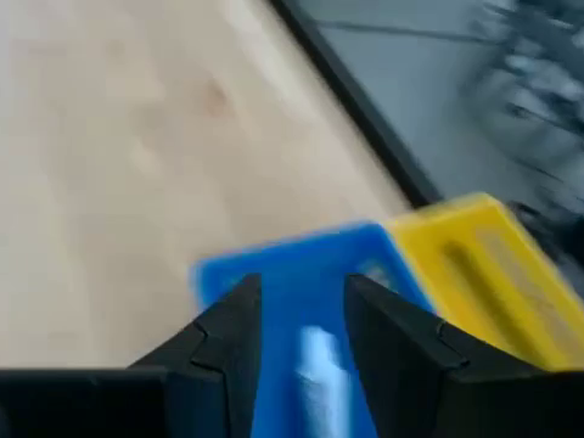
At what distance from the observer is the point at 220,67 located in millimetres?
332

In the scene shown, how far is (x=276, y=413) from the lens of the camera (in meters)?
0.196

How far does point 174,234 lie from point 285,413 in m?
0.116

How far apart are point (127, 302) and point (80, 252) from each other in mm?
37

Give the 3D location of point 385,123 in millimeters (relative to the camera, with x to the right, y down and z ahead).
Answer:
(80, -83, 349)

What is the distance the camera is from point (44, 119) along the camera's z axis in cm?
23.3

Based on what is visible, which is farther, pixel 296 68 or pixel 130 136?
pixel 296 68

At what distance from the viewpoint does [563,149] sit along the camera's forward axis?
2636 millimetres

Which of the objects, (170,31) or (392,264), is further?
(170,31)

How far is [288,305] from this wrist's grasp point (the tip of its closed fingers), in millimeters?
126

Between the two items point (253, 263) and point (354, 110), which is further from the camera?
point (354, 110)

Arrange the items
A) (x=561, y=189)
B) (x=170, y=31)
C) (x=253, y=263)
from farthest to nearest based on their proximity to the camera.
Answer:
(x=561, y=189), (x=170, y=31), (x=253, y=263)

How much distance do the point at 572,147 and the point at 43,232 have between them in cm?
305.9

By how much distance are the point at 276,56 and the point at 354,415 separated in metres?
0.311

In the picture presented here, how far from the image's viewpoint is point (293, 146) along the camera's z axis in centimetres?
31.4

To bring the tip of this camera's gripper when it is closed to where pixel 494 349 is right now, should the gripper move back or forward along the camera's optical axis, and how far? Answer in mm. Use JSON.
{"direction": "back", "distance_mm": 43}

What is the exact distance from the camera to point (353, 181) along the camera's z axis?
1.048ft

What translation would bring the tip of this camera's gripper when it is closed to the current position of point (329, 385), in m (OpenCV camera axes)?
(0.015, 0.063, 0.085)

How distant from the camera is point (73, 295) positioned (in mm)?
187

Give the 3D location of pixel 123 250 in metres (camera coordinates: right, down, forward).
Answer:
(-0.093, 0.017, 0.211)

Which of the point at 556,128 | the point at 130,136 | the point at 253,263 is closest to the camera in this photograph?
the point at 253,263

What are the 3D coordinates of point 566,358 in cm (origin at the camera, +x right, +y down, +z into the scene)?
(17.3, 8.8, 25.9)

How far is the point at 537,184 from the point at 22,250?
2.550m

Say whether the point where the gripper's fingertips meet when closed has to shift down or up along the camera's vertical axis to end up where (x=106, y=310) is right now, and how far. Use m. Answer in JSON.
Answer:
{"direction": "down", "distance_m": 0.027}

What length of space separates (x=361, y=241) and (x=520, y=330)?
145 mm

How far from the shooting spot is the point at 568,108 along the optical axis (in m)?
2.342

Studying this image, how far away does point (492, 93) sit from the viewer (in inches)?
106.75
